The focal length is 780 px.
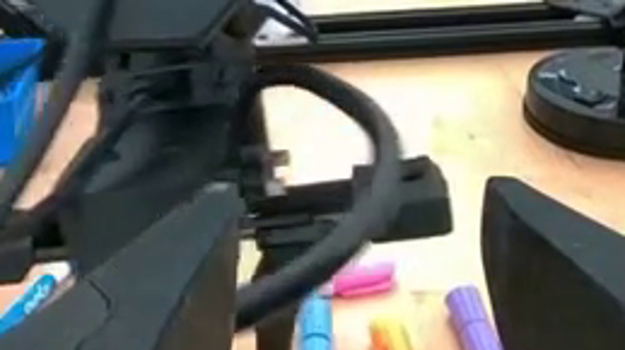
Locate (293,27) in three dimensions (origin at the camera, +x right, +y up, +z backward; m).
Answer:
(-0.017, 0.131, -0.684)

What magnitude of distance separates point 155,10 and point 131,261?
128 millimetres

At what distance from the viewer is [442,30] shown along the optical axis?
708 mm

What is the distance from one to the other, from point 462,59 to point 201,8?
0.518m

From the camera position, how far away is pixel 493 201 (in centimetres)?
10.3

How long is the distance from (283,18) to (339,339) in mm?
367

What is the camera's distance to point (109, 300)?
71mm

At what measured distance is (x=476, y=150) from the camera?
553mm

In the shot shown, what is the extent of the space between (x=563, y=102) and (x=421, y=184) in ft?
1.044

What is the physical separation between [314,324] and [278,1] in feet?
1.281

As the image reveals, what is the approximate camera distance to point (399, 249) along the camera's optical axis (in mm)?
460

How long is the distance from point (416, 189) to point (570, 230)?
0.182m

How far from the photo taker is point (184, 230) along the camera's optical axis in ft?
0.287

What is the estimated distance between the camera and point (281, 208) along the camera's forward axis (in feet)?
0.957

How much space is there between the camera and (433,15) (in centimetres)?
73.6

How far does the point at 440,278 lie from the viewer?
439mm

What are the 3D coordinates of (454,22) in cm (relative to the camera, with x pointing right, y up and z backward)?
(13.4, 14.4, -72.9)

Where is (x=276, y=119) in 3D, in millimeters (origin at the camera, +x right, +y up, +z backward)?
(-28, 44, -603)
